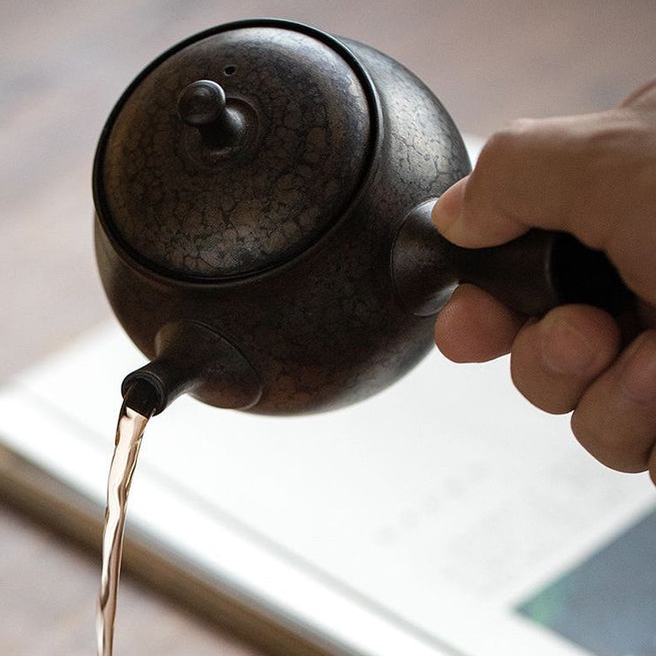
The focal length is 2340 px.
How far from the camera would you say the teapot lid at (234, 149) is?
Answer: ~58.0 cm
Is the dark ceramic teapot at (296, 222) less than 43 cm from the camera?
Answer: no
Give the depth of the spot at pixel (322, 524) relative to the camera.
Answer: ~84.1 cm
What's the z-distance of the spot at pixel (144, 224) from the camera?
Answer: ~59.3 cm
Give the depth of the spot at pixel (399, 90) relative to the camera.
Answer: ~59.6 cm
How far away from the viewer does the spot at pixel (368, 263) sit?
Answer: ~58.9 cm
